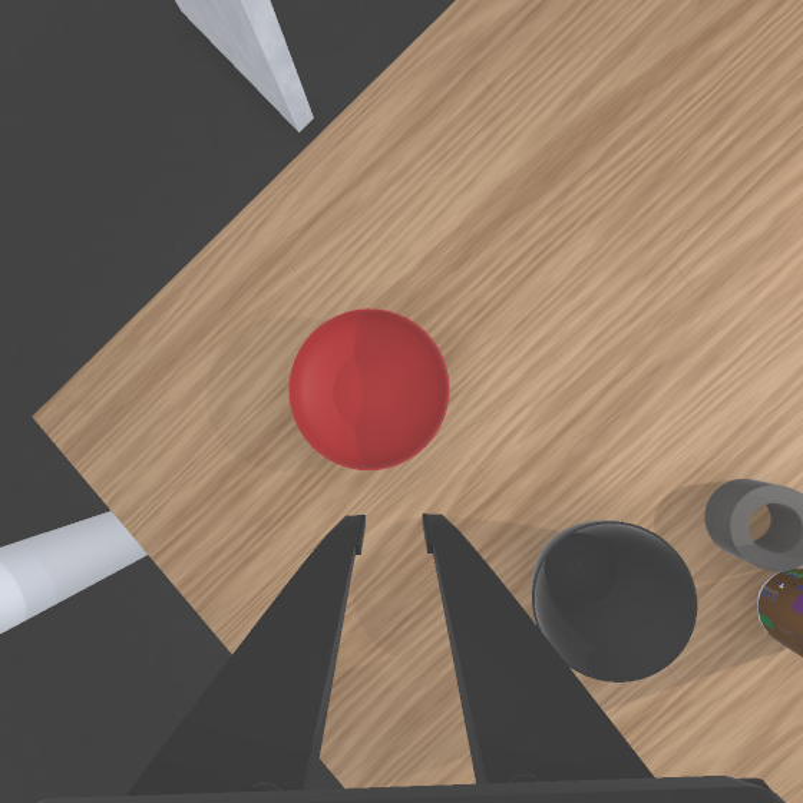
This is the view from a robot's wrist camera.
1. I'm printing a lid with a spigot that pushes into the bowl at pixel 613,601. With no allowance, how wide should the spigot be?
87 mm
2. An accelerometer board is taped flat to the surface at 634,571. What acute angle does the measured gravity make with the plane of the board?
33°
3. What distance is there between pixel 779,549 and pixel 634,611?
102 mm
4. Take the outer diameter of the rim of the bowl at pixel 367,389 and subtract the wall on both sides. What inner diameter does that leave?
105 mm
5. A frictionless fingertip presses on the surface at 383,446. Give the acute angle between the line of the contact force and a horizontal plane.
58°
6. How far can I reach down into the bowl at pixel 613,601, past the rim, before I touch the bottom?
38 mm
